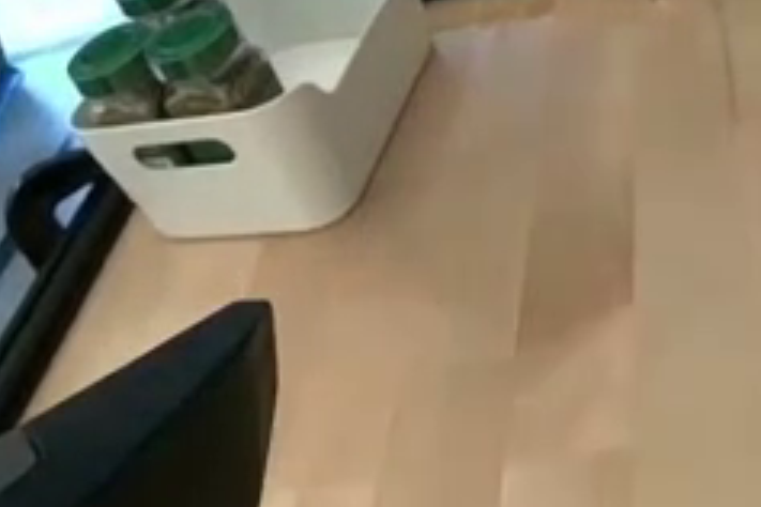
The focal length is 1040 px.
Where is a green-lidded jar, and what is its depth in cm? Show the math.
Location: (219, 78)
Edges: (194, 11), (227, 111)
Size in pixels = sqrt((227 - 194)^2 + (111 - 11)^2) = 105 px
Physical size: about 5.0 cm
Distance = focal length * physical size / size in pixels = 1040 * 5.0 / 105 = 49.5 cm
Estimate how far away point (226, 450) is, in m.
0.090
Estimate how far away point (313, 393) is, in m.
0.438
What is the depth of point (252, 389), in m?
0.096
